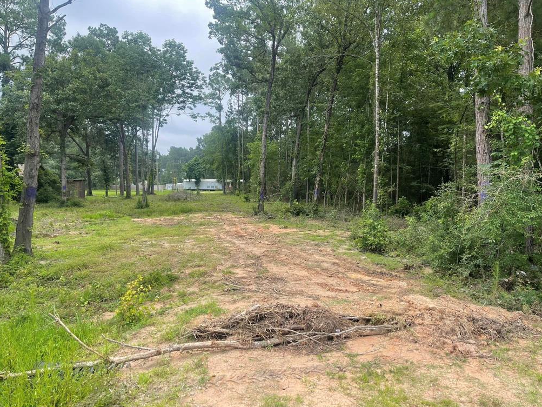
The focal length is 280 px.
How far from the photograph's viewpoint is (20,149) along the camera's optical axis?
20.6 feet

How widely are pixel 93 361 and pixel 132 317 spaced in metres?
1.07

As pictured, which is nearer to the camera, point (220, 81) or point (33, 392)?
point (33, 392)

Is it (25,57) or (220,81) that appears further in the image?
(220,81)

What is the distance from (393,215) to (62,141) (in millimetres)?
21471

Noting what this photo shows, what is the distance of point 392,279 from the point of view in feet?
18.4

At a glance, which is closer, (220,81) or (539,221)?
(539,221)

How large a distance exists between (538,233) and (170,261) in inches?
301

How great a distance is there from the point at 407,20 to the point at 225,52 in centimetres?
940

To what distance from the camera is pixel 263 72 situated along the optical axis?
17.2m

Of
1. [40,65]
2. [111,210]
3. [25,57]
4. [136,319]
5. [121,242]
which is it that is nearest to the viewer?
[136,319]

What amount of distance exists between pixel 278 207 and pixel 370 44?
10.6m

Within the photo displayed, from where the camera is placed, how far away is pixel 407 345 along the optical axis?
3.14m

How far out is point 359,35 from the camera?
1397cm

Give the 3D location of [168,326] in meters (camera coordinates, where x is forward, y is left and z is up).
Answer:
(3.61, 1.31, -1.57)

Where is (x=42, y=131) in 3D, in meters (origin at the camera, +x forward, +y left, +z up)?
(6.54, 5.27, 1.66)

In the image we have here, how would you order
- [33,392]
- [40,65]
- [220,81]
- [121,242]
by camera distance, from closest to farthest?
[33,392], [40,65], [121,242], [220,81]

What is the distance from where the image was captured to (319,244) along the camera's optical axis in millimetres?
9019

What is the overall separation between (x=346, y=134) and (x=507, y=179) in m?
12.2

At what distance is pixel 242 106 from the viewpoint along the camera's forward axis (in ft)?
111

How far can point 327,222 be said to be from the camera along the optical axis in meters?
13.8

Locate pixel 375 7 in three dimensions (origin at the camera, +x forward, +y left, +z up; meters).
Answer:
(9.98, -3.71, 6.96)

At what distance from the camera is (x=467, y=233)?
5.09 meters
